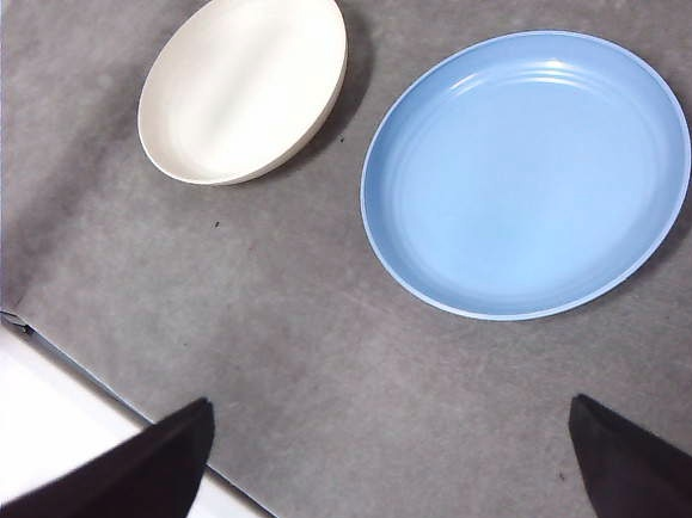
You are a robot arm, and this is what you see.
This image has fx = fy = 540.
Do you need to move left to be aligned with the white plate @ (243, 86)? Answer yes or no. Yes.
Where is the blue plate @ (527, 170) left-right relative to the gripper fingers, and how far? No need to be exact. 9 cm right.
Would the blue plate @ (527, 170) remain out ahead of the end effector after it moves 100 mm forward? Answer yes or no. Yes.
